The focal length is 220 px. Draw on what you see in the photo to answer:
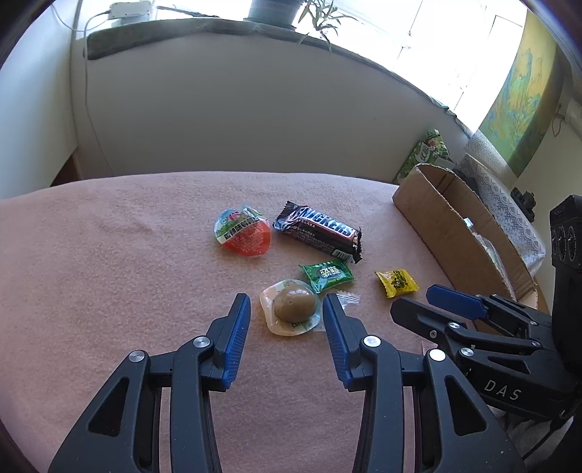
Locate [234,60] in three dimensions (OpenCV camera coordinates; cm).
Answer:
(-12.0, -41.9, 37.9)

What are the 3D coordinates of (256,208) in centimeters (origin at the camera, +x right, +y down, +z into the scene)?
(-2.7, -3.0, 19.8)

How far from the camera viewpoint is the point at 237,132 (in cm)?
54.0

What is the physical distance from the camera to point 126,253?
0.437ft

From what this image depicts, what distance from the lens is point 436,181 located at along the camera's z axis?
0.295 metres

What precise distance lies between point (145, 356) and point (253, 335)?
75mm

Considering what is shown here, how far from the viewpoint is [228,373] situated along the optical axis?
68 mm

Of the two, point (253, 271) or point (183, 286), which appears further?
point (253, 271)

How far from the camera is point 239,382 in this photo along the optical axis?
0.353 feet

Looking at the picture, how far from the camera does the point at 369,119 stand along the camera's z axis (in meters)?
0.613

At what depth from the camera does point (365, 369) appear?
0.217ft

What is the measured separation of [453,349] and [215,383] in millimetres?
103

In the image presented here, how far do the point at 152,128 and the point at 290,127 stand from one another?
0.378 meters

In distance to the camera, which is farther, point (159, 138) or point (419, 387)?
point (159, 138)

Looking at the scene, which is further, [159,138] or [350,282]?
[159,138]

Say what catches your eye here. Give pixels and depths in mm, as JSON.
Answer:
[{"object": "brown bar", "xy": [320, 231], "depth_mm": 178}, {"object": "small green packet", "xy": [327, 274], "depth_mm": 166}, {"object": "brown ball", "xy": [293, 310], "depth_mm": 135}]

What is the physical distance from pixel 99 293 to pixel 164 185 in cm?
11.7

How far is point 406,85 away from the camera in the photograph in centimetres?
52.1
